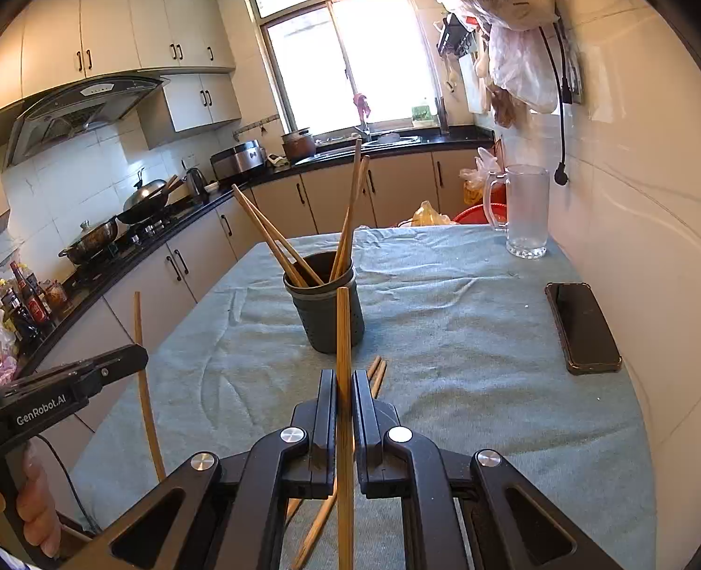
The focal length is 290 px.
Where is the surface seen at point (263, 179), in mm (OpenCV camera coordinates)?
(-520, -642, 1604)

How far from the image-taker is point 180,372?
14.26 inches

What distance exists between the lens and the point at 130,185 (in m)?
1.283

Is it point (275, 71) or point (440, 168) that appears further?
point (275, 71)

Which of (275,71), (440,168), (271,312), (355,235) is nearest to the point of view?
(271,312)

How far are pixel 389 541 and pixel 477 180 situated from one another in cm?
128.4

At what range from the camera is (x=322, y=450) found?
7.1 cm

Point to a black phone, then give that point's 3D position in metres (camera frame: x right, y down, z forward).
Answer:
(582, 326), at (0.289, 0.045, 0.269)

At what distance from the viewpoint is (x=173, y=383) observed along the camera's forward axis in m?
0.344

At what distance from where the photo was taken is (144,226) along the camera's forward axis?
1.132 metres

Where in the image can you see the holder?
[330,311]

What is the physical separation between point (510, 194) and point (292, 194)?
4.613ft

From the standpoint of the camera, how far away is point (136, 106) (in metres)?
1.095

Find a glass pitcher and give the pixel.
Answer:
(525, 211)

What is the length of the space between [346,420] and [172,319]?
1241mm

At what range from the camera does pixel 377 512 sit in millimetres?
175

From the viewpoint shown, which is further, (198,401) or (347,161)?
(347,161)

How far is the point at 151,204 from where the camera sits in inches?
45.44

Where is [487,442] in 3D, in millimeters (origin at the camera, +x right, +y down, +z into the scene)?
(123, 137, 206)

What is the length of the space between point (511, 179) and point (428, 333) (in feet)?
0.956
